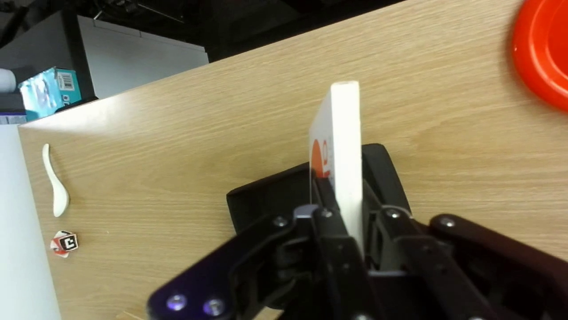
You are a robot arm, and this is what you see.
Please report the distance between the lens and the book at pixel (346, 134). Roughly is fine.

6 in

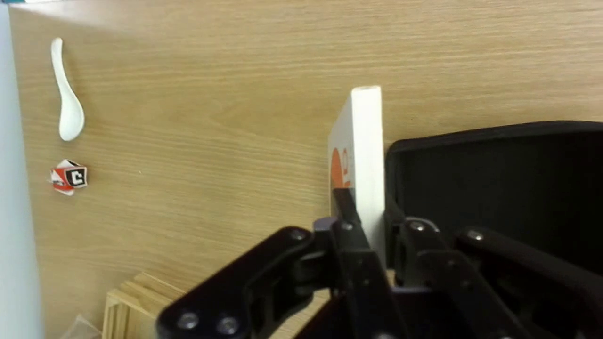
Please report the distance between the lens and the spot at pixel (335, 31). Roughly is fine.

14 in

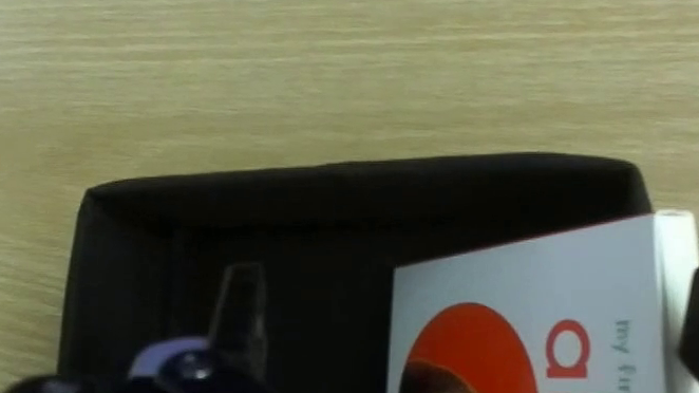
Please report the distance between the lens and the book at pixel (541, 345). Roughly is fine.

8 in

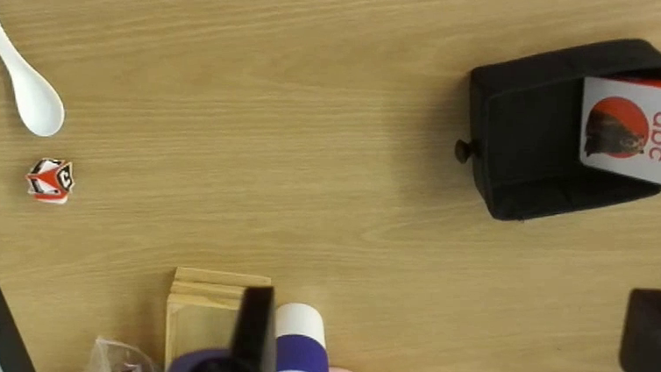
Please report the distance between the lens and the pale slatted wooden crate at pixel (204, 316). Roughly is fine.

30 in

